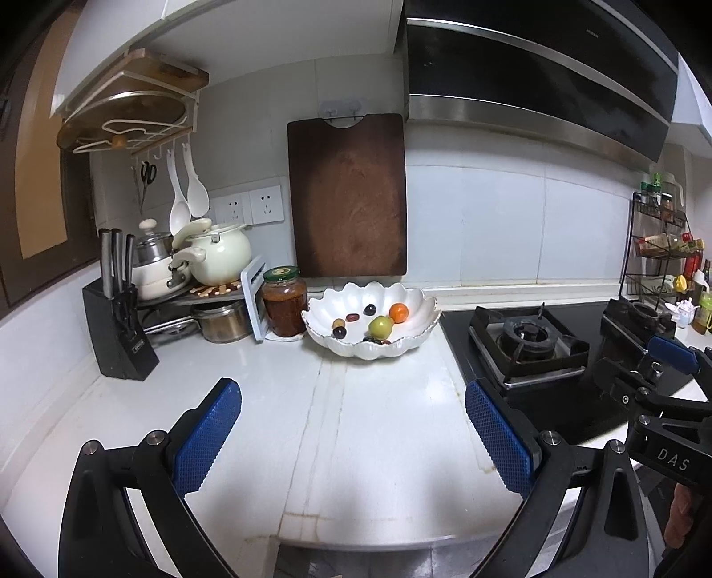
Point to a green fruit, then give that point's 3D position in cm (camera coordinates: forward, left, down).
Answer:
(381, 327), at (53.9, -5.6, 5.1)

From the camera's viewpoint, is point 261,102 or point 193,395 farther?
point 261,102

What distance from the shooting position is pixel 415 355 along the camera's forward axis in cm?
51.6

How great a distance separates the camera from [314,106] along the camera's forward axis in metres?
0.528

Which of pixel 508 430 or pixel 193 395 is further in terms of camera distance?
pixel 193 395

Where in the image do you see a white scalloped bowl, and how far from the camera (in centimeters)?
(418,307), 62.1 centimeters

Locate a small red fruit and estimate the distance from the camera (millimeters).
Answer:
(353, 317), 638 millimeters

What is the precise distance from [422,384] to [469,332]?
0.200 metres

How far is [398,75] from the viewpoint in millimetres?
481

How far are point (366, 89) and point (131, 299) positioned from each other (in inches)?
27.45

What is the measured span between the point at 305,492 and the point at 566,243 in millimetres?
874

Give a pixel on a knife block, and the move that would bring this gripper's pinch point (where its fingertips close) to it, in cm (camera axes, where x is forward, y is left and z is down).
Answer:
(118, 329), offset (27.6, 48.1, 2.2)

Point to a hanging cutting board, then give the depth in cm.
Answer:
[347,196], 59.5 cm

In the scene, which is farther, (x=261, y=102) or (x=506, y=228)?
(x=506, y=228)

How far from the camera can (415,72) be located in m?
0.377

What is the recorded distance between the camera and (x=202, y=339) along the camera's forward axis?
625 millimetres

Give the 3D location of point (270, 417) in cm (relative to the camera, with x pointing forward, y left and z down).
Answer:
(38.8, 12.8, 18.1)

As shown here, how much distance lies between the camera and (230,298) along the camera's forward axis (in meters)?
0.531

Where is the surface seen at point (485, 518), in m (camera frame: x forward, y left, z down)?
(0.205, -0.148, 0.242)

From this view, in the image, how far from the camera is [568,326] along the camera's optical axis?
20.80 inches

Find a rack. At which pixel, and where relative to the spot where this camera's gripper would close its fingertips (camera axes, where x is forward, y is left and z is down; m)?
(256, 302), offset (0.445, 0.210, -0.033)

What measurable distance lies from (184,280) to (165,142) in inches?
14.37

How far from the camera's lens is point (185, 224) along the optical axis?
55.5cm
